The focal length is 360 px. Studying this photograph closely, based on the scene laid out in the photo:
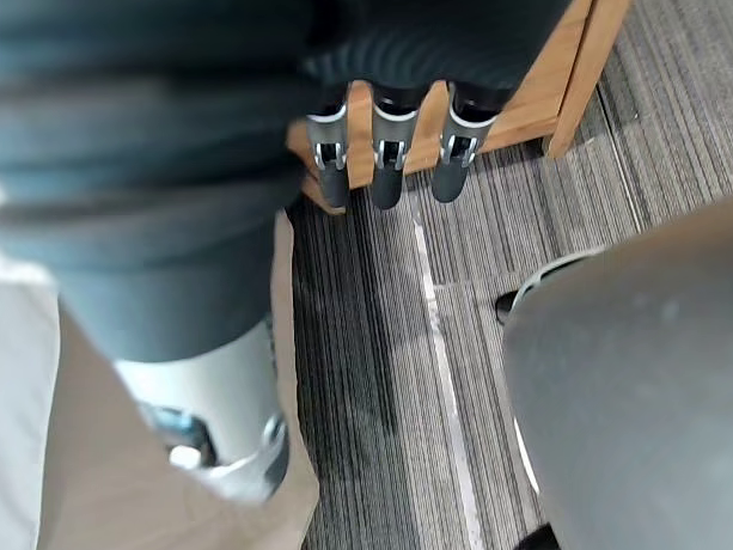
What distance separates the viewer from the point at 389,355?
1.867 feet

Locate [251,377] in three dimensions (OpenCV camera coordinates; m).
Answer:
(-0.027, 0.024, 0.085)

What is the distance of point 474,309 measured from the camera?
1.761 feet

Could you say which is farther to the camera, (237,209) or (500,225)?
(500,225)

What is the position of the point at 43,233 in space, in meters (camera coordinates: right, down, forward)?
(-0.043, -0.005, 0.047)

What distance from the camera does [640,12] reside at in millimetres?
524

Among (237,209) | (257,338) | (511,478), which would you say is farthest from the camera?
(511,478)

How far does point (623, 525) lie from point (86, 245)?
0.372 feet

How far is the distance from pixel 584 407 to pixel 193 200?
94 millimetres

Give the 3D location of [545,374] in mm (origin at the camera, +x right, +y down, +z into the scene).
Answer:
(50, 28, 99)

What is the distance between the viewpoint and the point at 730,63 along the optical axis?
1.553ft

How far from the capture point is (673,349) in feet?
0.22

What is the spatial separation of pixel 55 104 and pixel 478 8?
0.06m

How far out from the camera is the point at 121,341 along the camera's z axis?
0.195 ft

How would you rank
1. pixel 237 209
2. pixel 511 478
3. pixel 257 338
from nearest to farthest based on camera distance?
pixel 237 209
pixel 257 338
pixel 511 478

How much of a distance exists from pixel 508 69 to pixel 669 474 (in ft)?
0.27

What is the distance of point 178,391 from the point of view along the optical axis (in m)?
0.07

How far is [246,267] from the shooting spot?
64mm

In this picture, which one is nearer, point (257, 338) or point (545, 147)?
point (257, 338)

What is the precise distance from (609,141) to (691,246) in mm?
549

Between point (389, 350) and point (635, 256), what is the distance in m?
0.50

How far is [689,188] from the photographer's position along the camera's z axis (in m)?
0.46

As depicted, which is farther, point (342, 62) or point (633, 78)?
point (633, 78)
